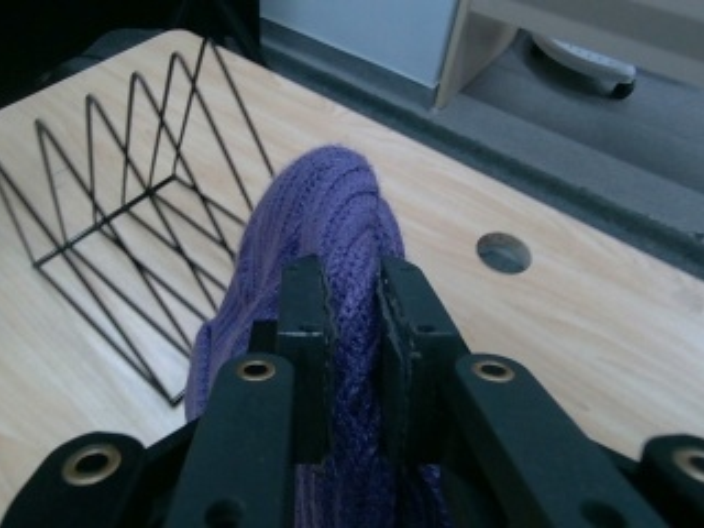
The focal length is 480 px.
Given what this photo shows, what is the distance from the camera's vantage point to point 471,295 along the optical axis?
41.5 centimetres

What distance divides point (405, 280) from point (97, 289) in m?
0.37

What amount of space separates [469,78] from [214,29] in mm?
875

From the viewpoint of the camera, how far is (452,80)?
5.080 ft

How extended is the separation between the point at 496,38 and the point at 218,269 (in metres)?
1.62

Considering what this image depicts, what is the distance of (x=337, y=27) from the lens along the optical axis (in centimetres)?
161.8

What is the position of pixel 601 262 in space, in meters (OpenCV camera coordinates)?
(0.223, -0.001, 0.451)

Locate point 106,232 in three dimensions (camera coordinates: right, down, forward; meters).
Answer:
(-0.226, -0.029, 0.421)

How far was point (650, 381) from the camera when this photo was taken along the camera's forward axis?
1.250 ft

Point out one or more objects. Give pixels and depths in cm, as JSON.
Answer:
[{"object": "beanie", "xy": [326, 221], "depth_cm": 12.0}]

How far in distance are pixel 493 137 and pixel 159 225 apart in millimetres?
1304

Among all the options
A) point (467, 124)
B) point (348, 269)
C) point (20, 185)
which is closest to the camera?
point (348, 269)

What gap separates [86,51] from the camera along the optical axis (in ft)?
5.01

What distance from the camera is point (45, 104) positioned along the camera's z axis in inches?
20.95

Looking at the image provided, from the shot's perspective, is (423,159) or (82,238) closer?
(82,238)

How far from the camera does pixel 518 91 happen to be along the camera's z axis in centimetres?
169.2

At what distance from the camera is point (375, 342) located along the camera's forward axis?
0.309ft

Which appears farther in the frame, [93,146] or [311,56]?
[311,56]
